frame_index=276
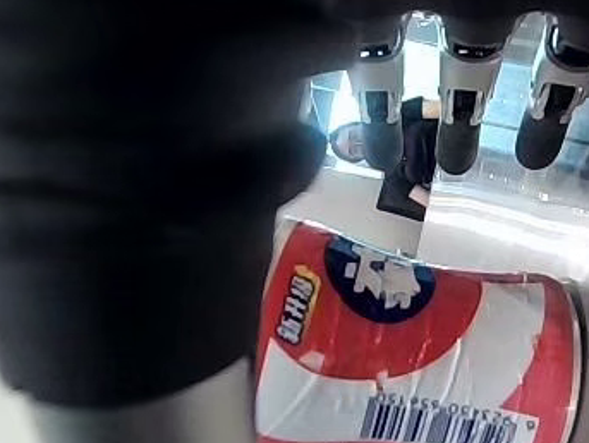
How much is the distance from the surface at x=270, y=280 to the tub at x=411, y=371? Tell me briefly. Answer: Close to 4.9cm.
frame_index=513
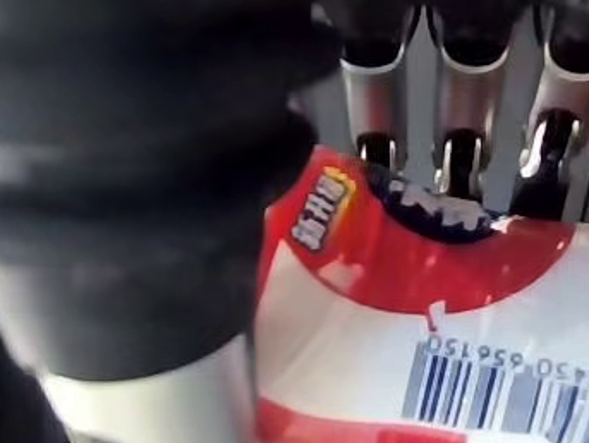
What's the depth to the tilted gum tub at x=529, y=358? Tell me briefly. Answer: Roughly 8.7cm.
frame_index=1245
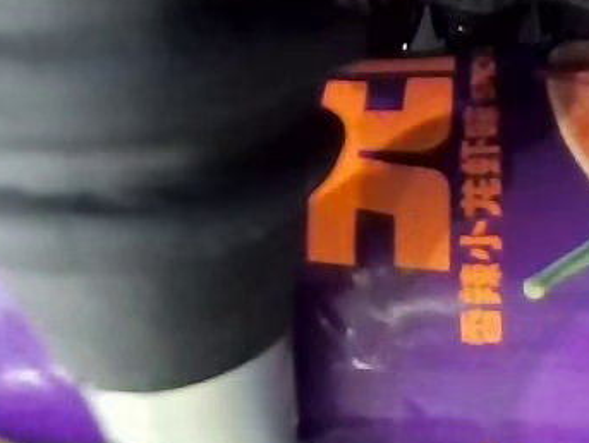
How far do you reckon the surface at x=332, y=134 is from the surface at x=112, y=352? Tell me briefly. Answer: Approximately 3.7cm.
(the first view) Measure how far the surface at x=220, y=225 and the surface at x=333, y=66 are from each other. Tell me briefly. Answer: About 2.4cm apart.
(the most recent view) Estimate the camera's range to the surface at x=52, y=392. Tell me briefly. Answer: Close to 9.3cm.
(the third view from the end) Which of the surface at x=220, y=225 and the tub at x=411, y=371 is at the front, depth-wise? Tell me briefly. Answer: Looks like the surface at x=220, y=225.
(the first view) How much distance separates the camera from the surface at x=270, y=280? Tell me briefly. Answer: Around 14.4cm.
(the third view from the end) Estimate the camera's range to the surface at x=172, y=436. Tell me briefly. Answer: Approximately 7.1cm.
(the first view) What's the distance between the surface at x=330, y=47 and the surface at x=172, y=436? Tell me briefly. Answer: Best guess: 5.4cm.
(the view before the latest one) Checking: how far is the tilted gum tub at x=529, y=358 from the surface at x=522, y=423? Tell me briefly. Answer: approx 1.2cm
